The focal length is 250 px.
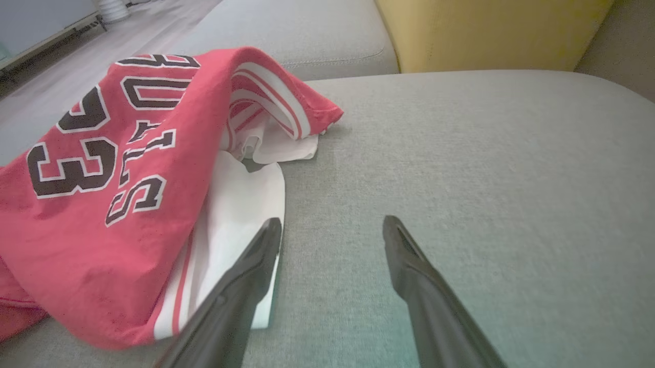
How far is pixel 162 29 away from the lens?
6.703ft

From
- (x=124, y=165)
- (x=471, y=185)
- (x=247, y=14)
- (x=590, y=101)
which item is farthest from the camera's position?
(x=247, y=14)

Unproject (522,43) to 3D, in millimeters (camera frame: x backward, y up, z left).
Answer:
(-402, 269, -323)

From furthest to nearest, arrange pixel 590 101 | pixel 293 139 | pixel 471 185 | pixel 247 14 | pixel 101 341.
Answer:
pixel 247 14 → pixel 590 101 → pixel 293 139 → pixel 471 185 → pixel 101 341

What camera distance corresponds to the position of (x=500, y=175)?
0.684 ft

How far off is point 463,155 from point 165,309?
0.839ft

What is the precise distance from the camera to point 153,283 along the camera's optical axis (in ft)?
0.496

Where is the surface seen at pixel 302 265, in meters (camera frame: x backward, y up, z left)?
(-0.176, -0.043, 0.018)

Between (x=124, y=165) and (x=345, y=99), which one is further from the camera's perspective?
(x=345, y=99)

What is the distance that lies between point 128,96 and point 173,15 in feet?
10.089

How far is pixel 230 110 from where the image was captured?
214mm

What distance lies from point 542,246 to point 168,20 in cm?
313.0

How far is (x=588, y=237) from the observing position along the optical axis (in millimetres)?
169

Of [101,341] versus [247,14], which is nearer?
[101,341]

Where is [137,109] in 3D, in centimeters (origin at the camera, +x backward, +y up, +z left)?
(-18.6, 7.2, 14.4)

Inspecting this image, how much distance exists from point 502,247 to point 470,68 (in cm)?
40.3

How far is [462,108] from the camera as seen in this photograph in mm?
276

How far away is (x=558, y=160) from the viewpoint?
21.5 centimetres

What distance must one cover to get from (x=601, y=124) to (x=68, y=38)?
348.9cm

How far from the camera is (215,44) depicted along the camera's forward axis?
0.546m

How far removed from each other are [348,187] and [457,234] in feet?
0.293

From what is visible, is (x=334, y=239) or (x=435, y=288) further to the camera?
(x=334, y=239)

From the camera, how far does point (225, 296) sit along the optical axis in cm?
7.2
